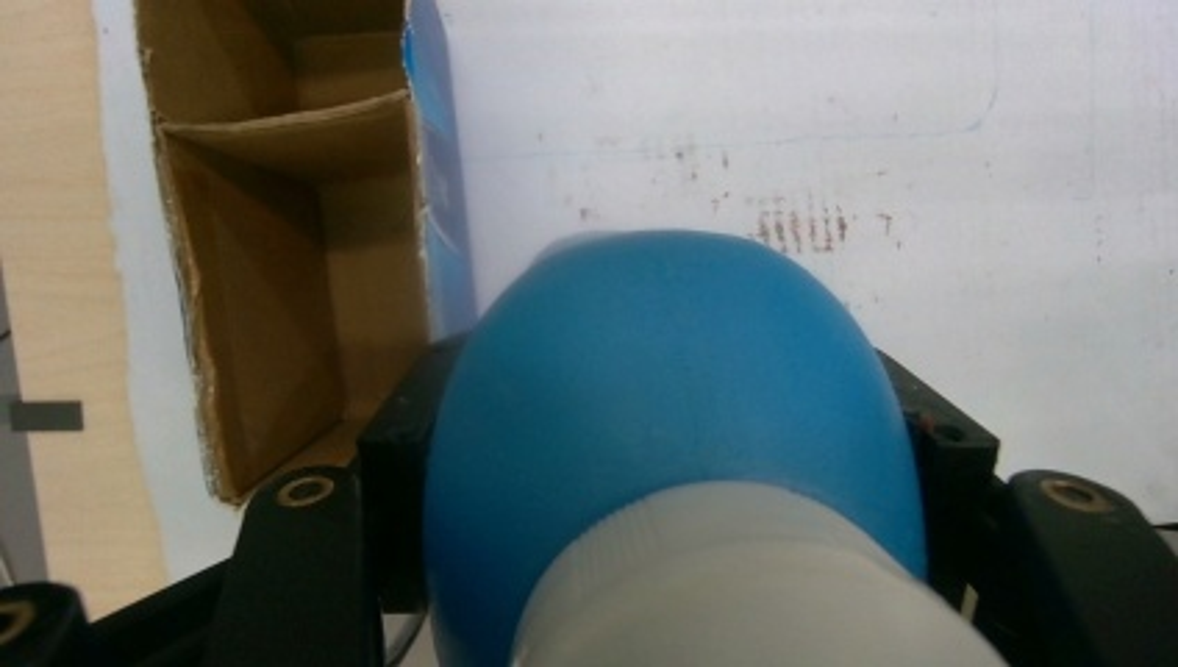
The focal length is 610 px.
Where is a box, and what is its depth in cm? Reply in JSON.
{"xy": [320, 293], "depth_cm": 37.8}
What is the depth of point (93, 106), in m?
0.389
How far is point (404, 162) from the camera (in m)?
0.356
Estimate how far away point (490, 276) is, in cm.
40.5
